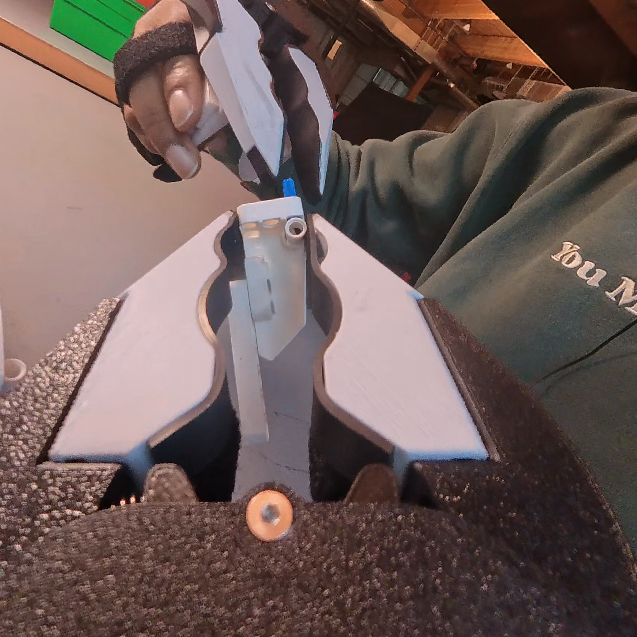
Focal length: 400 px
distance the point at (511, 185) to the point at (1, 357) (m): 0.381
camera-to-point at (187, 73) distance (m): 0.163
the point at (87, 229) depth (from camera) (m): 0.288
